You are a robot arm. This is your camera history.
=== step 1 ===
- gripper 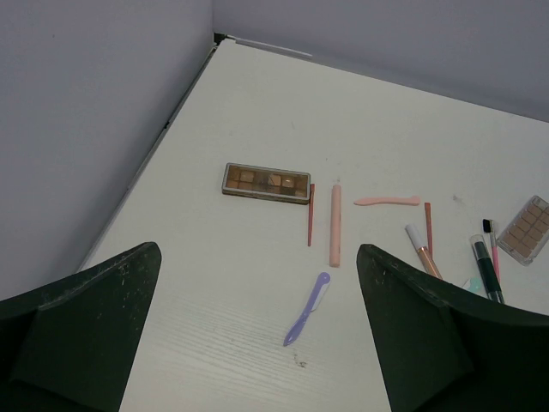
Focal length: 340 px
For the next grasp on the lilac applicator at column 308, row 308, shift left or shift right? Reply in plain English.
To center on the lilac applicator at column 308, row 308, the arm must translate right.
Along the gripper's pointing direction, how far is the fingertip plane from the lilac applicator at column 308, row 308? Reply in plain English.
The forward distance from the fingertips along the gripper's axis to the lilac applicator at column 308, row 308 is 8.8 cm.
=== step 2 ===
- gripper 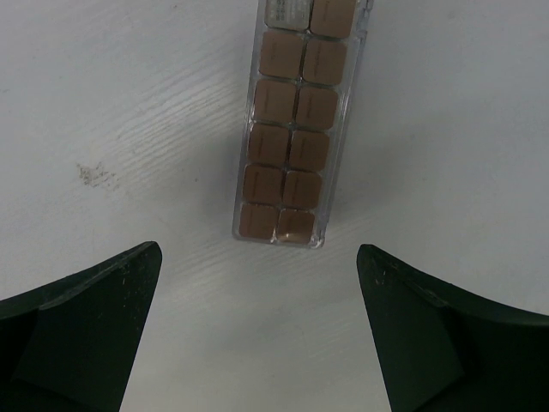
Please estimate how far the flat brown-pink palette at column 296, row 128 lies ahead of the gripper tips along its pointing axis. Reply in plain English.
Ignoring sideways offset, the flat brown-pink palette at column 296, row 128 is ahead of the fingertips along the gripper's axis by 5.7 cm.
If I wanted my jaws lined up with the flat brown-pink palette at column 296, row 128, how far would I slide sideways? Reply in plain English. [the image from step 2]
The arm's lateral step to align the jaws with the flat brown-pink palette at column 296, row 128 is 1.8 cm right.
